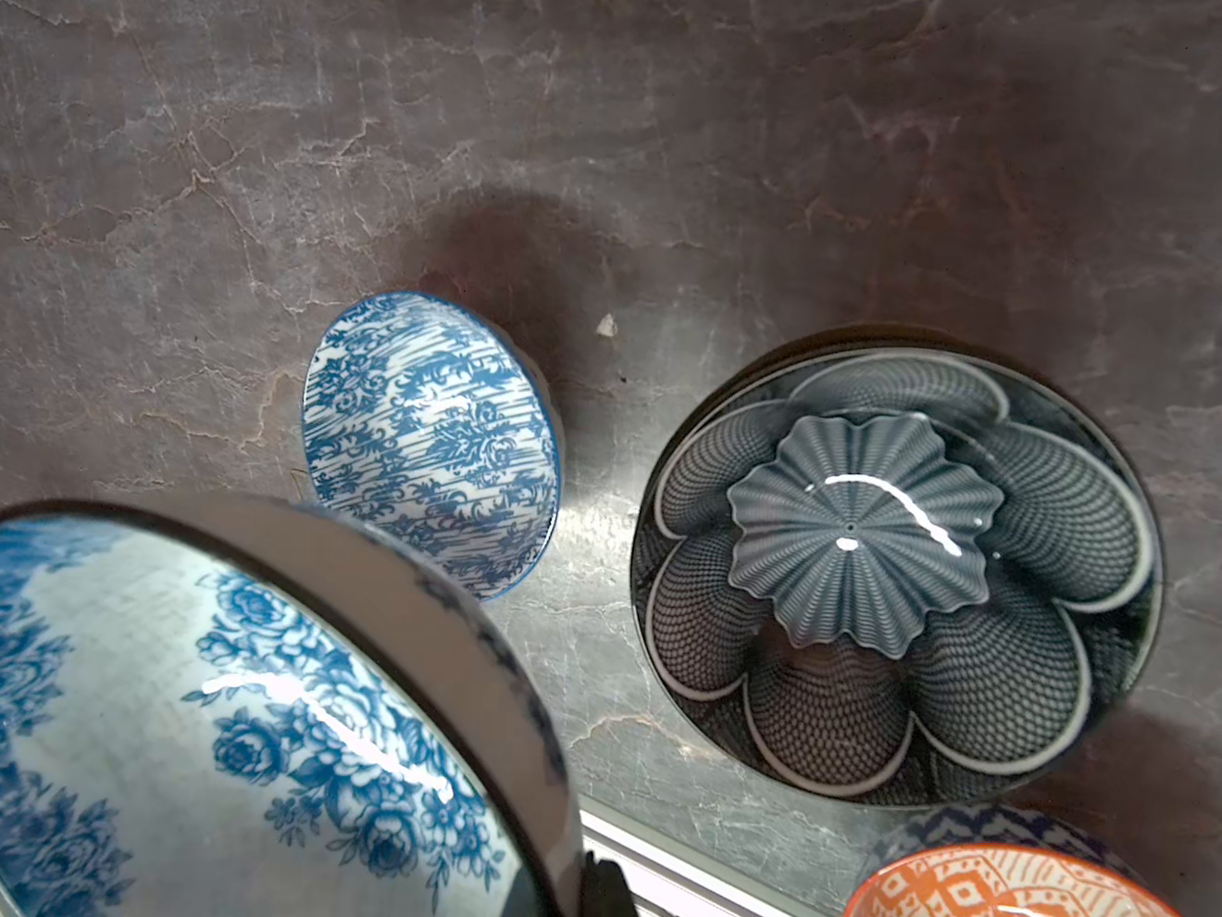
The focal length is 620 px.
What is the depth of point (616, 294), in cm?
25.2
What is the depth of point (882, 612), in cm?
19.2
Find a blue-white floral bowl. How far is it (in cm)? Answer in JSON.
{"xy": [235, 720], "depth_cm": 14.1}
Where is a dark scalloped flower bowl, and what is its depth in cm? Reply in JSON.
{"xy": [896, 584], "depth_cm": 18.9}
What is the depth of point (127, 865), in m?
0.13
